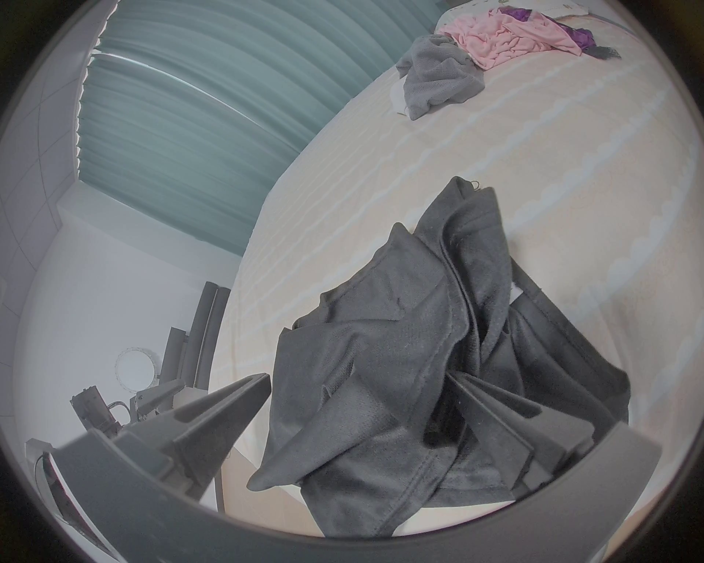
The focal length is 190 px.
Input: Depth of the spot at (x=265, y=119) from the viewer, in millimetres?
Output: 1075
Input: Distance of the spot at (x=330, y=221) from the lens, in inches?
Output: 12.7
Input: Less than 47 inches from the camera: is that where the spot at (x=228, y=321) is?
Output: Yes
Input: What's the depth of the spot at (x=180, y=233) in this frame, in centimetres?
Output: 179.5
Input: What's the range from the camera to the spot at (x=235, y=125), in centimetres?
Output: 106.4
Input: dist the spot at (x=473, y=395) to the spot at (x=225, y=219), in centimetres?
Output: 246.2
